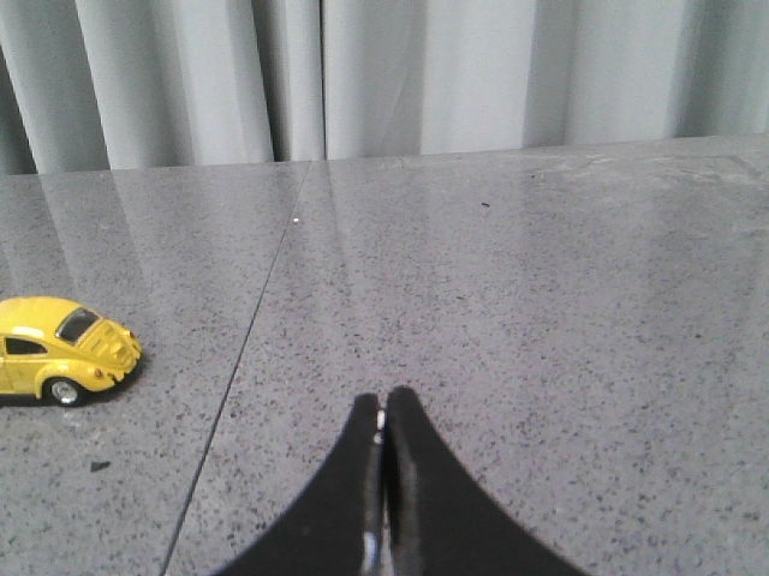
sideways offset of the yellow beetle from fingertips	left: 15 cm
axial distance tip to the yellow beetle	14 cm
